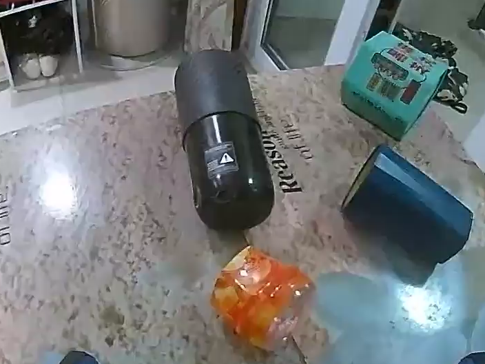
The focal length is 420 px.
How far should the black cylinder at (x=222, y=136) move left/right, up/down and forward/back, in the camera's frame, to reach where the teal box at (x=390, y=83) is? I need it in cm.
17.0 centimeters right; 8.4 centimeters up; 8.6 centimeters forward

Is the black cylinder narrow enough to fit in the gripper, which opens to 3 centimeters?
No

